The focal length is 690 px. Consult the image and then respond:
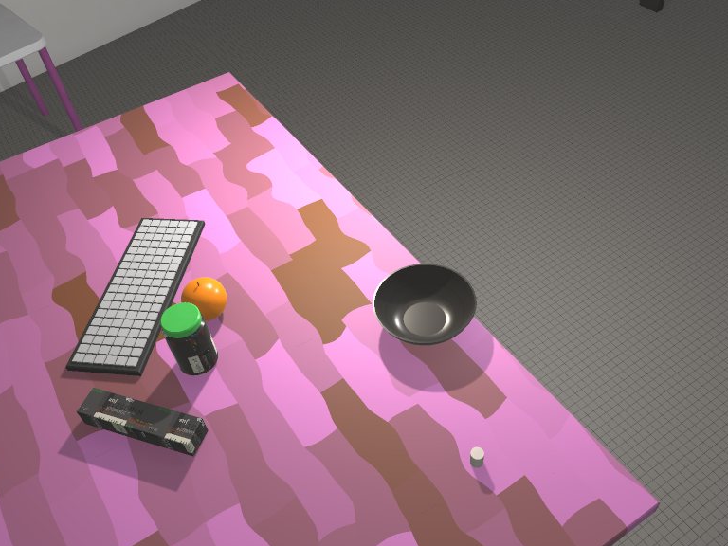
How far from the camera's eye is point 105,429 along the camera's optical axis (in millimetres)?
1066

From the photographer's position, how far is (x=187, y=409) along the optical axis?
42.54 inches

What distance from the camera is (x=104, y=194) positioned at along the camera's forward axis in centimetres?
145.3

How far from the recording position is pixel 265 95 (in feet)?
9.042

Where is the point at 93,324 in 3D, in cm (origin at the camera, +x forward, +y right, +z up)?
(119.1, -46.6, -8.9)

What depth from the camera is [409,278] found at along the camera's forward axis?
46.65 inches

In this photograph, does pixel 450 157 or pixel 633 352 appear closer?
pixel 633 352

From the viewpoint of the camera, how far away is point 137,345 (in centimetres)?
115.2

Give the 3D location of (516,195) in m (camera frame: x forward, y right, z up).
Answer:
(2.244, 0.495, 0.251)

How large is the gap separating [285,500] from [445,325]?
0.381 meters

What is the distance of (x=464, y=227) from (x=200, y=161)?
945 millimetres

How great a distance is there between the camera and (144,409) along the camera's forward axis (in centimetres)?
104.3

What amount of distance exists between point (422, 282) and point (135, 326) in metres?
0.497

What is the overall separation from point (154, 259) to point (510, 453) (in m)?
0.729

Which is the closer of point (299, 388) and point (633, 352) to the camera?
point (299, 388)

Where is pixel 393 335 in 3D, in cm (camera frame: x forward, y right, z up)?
(108.3, 4.7, -9.7)

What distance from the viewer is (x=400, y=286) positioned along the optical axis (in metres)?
1.182

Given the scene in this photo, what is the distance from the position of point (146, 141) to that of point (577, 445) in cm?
112.8

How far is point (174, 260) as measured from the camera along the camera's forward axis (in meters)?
1.281

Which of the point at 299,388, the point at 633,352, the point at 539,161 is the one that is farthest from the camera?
the point at 539,161

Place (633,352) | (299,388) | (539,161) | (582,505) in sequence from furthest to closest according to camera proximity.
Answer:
(539,161) > (633,352) > (299,388) > (582,505)

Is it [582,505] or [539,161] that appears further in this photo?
[539,161]

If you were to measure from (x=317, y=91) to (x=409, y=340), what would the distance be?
1882mm
